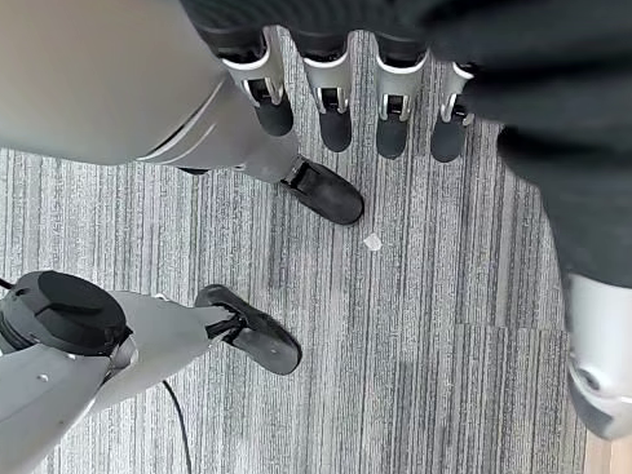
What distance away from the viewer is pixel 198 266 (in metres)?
0.652

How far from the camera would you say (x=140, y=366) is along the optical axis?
35.0cm

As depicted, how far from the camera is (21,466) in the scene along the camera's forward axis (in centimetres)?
21.1

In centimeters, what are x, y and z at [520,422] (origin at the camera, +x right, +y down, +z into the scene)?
(29.5, 27.0, 54.9)

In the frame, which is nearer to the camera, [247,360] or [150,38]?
[150,38]

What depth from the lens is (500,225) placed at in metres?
0.558

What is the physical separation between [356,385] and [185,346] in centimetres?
28.2

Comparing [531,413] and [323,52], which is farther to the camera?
[531,413]

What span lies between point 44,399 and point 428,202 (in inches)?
19.12

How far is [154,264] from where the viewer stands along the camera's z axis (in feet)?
2.181

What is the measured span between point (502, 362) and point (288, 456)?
1.162ft

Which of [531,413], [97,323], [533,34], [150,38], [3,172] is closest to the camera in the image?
[533,34]

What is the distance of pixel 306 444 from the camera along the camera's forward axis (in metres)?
0.617

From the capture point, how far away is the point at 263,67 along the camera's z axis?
0.475 feet

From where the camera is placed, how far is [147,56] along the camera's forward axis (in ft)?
0.568

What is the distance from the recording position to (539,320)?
546 millimetres

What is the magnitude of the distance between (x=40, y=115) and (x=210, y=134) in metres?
0.114

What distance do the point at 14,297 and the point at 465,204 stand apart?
508mm

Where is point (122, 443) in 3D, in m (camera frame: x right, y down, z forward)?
(-0.307, 0.332, 0.677)

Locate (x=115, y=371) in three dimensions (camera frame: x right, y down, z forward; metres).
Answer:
(-0.147, 0.100, 0.316)

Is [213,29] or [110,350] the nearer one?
[213,29]

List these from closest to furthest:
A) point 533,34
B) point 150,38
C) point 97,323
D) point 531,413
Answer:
point 533,34 < point 150,38 < point 97,323 < point 531,413

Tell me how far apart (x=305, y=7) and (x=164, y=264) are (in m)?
0.633
